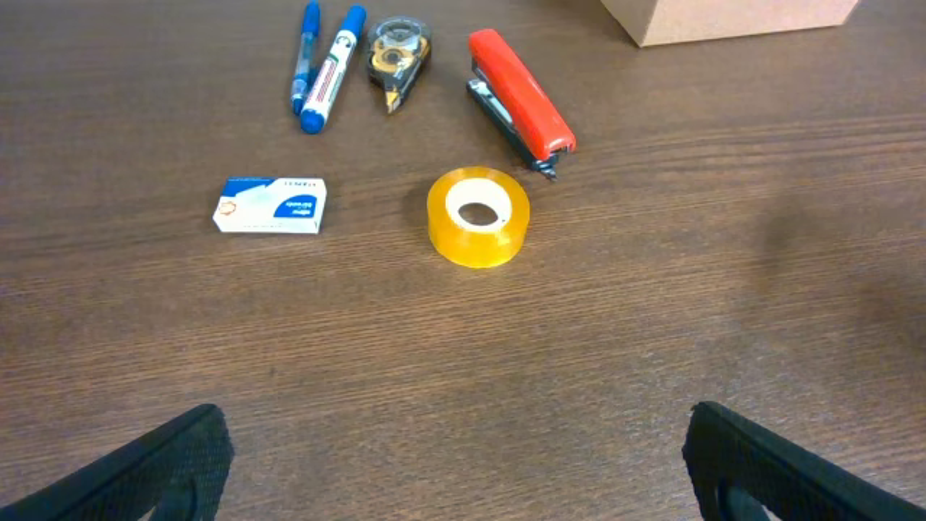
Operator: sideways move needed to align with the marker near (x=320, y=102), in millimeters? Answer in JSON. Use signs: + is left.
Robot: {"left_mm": 90}
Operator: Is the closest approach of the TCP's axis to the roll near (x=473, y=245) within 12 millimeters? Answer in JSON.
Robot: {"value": false}
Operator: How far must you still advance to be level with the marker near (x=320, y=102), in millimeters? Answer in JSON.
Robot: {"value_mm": 236}
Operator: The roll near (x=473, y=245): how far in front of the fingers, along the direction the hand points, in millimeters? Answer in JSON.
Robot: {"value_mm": 144}
